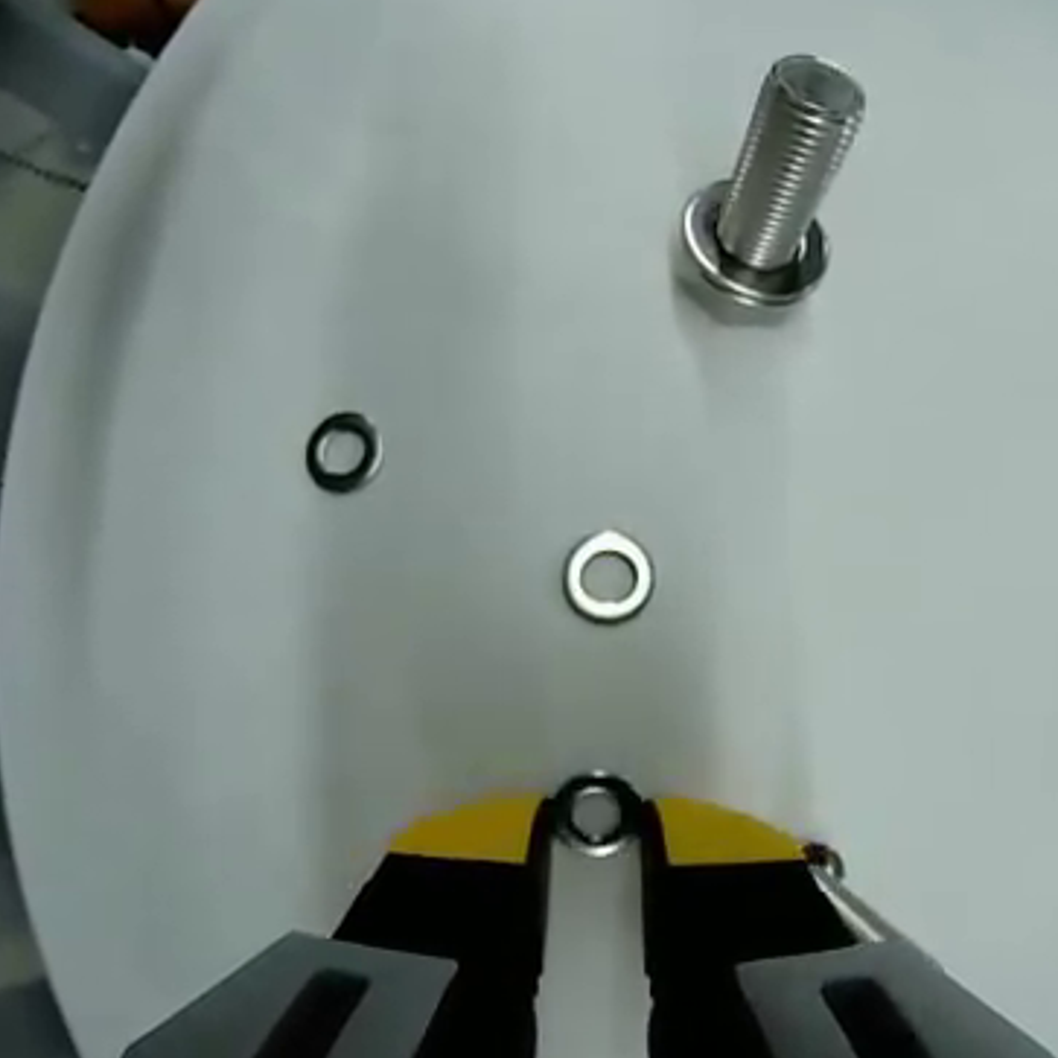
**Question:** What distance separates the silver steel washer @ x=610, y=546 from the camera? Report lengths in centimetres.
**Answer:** 13.2

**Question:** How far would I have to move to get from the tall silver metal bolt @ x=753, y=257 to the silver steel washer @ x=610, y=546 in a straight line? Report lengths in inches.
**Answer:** 2.8

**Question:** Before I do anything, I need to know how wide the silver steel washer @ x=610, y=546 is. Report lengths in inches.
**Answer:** 0.7

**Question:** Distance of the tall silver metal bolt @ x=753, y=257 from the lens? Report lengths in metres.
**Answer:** 0.124

